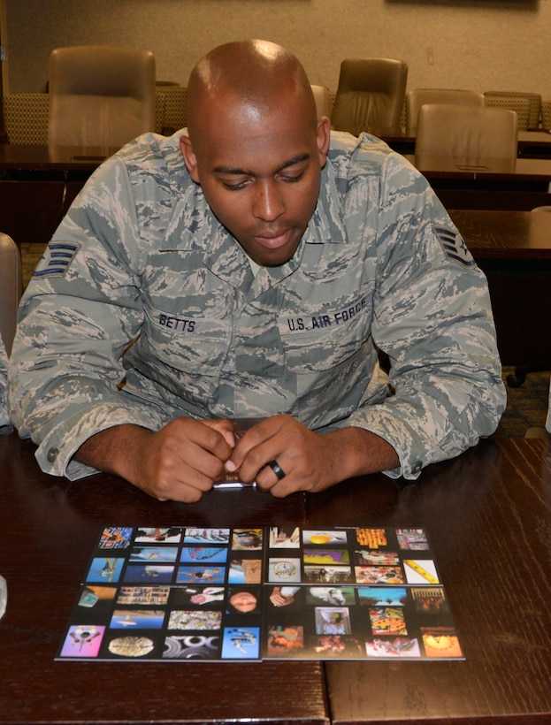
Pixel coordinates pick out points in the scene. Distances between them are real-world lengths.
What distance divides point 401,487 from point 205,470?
27 cm

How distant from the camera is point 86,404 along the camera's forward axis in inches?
47.7

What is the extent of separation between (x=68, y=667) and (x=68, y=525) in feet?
0.87

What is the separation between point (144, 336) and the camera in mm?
1498

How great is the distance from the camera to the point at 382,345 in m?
1.42

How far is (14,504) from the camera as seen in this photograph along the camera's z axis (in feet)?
3.40

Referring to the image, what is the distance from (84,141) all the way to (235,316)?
3.30m

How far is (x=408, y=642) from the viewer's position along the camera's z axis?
77 cm

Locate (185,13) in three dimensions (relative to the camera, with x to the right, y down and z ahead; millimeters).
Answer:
(-901, -3486, 8234)

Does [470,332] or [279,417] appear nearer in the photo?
[279,417]

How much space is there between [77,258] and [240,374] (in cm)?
36

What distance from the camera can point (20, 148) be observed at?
404 cm

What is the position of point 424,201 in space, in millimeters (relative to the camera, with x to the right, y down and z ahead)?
(255, -277, 1412)

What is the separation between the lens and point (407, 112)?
5.70 metres

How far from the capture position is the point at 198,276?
4.62 ft

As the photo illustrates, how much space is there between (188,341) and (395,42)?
7911mm

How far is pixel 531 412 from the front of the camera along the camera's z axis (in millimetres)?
3322

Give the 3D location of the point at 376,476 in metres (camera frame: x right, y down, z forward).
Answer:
(0.14, 0.16, 1.14)

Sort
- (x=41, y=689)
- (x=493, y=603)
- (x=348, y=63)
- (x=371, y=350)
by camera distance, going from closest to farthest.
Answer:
(x=41, y=689), (x=493, y=603), (x=371, y=350), (x=348, y=63)

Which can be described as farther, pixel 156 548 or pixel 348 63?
pixel 348 63

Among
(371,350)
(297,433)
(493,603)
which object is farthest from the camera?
(371,350)

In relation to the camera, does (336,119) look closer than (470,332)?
No

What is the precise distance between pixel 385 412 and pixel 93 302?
0.50 m
